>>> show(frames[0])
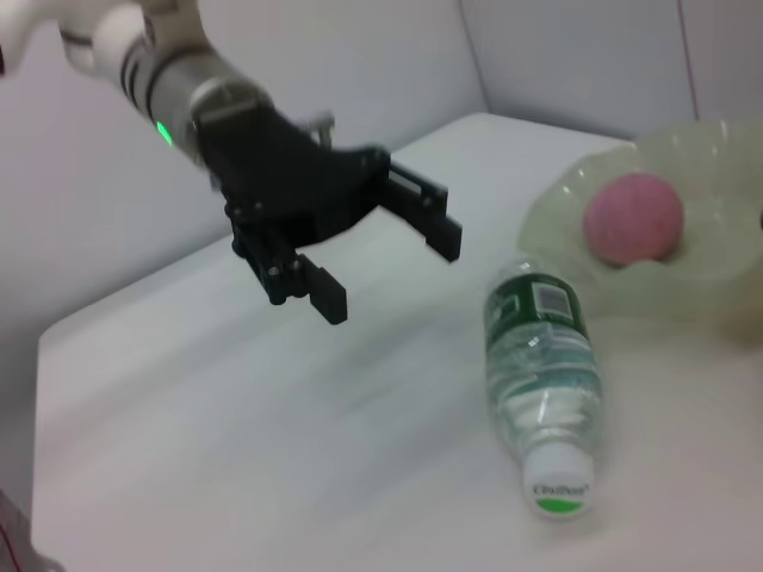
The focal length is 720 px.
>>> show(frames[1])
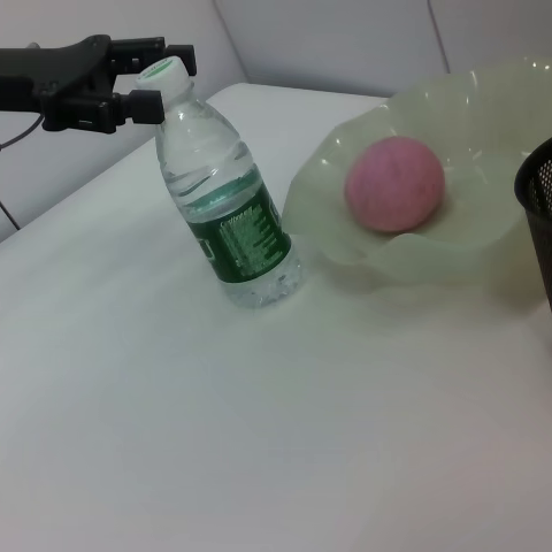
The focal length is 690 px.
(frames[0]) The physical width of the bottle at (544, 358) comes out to 5.8 cm.
